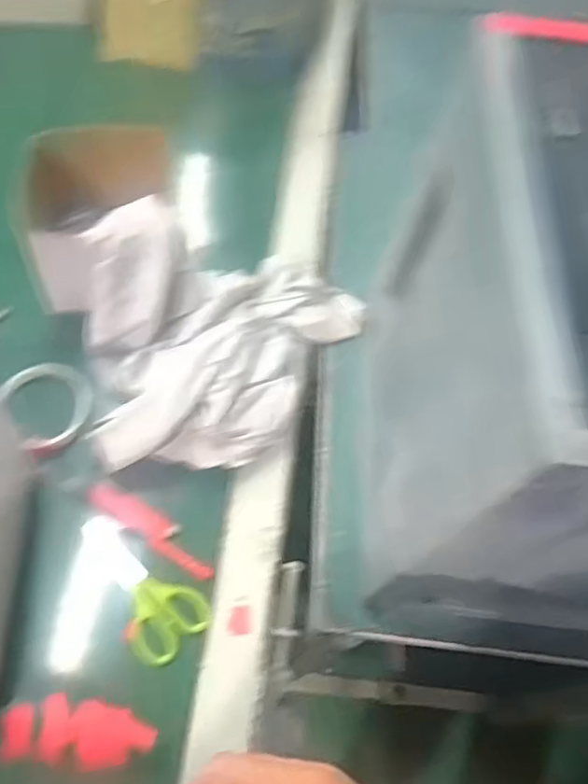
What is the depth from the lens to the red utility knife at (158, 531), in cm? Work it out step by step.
Edge pixels: (92, 485), (214, 572)
Real size parallel to the image plane ≈ 12.7 cm
Size in the image = √((214 - 92)² + (572 - 485)²) = 150 px
Focal length ≈ 640 px
Distance = focal length · real size / size in the image = 640 · 12.7 / 150 = 54.2 cm
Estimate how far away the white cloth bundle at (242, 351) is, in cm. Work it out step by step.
Edge pixels: (86, 318), (364, 318)
Real size parallel to the image plane ≈ 24.7 cm
Size in the image = 364 - 86 = 278 px
Distance = focal length · real size / size in the image = 640 · 24.7 / 278 = 56.9 cm
